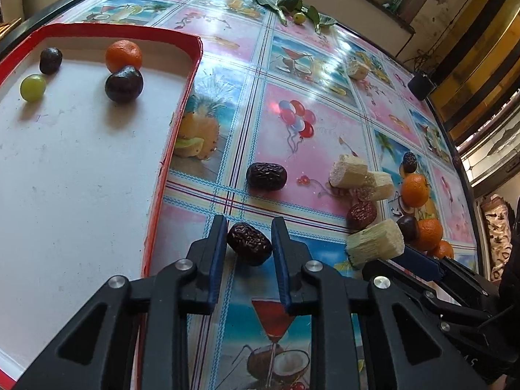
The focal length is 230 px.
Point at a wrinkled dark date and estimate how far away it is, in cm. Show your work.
Position in the image: (250, 243)
Opposite edges: (231, 226), (266, 260)
Apparent span = √((266 − 231)² + (260 − 226)²) = 49 px
Physical span ≈ 2.6 cm
Depth = focal length × physical span / apparent span = 230 × 2.6 / 49 = 12.2 cm
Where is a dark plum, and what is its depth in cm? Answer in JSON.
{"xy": [124, 83], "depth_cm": 13.2}
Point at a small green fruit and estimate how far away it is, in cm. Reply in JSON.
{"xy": [297, 14], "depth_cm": 35.0}
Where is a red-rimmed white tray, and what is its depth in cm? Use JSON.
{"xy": [175, 121], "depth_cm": 14.4}
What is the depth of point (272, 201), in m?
0.153
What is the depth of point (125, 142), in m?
0.135
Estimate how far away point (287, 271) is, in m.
0.076
